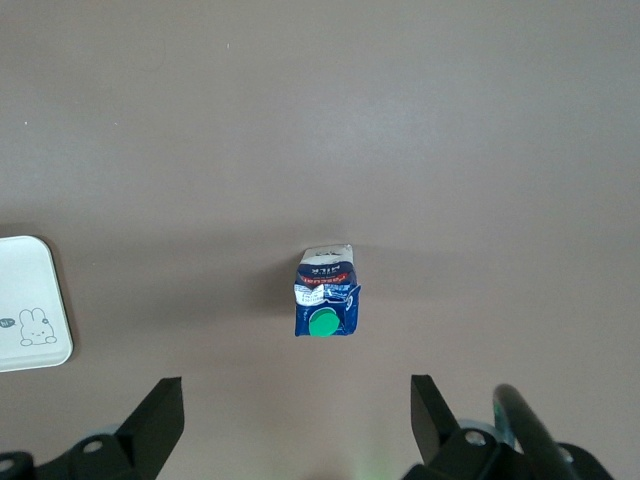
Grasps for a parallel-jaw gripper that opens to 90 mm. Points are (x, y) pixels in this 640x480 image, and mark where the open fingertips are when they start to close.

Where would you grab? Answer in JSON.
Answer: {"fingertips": [[288, 303], [366, 303]]}

